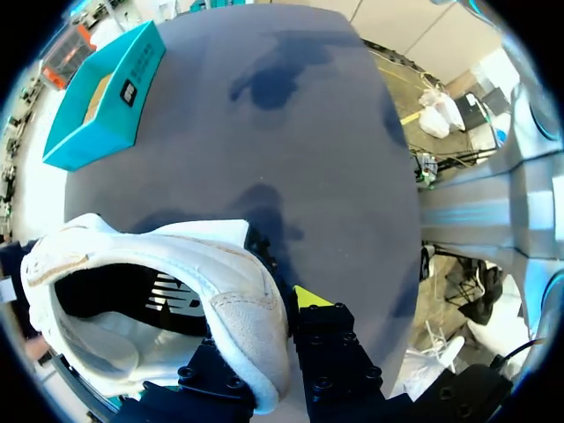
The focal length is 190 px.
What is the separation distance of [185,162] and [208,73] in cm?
23.6

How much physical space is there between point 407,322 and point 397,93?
6.406 ft

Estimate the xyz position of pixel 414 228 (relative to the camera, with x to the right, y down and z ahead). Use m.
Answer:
(0.313, 0.030, 0.354)

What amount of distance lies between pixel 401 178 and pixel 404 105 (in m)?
1.659

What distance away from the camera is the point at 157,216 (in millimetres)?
298

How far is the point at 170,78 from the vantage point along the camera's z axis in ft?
1.013

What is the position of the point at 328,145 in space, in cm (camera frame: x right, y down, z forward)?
(9.3, -13.7, 33.9)

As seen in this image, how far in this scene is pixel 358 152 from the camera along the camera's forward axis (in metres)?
0.346

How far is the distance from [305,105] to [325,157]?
0.407 feet

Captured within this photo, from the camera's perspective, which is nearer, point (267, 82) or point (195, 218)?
point (195, 218)

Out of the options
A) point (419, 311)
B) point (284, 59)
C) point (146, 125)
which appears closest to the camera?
point (146, 125)

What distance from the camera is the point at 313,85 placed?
0.344 meters

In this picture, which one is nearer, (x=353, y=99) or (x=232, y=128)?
(x=232, y=128)

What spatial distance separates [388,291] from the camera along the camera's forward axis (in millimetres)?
340

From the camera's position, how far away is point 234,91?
0.325 m

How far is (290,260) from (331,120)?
0.293 meters

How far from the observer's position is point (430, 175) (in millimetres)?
806

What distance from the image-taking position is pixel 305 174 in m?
0.331

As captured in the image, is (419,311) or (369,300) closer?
(369,300)

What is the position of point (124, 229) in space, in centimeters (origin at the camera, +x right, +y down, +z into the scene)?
(-32.5, 2.9, 28.7)

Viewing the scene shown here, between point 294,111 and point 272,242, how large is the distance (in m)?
0.262

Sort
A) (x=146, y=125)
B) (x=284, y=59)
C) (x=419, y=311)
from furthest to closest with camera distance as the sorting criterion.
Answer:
1. (x=419, y=311)
2. (x=284, y=59)
3. (x=146, y=125)

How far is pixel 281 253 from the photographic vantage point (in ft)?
1.050
